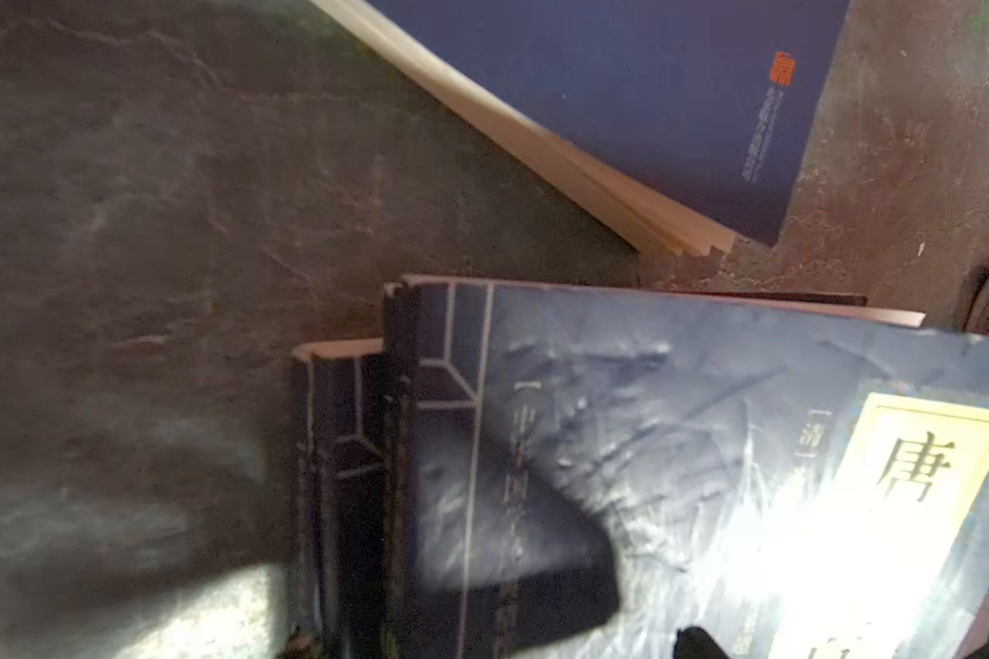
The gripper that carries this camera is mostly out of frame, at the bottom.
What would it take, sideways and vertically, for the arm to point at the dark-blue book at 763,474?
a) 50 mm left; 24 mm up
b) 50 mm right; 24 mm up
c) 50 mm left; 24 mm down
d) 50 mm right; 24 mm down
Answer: b)
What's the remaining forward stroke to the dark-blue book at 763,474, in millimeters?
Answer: 19 mm
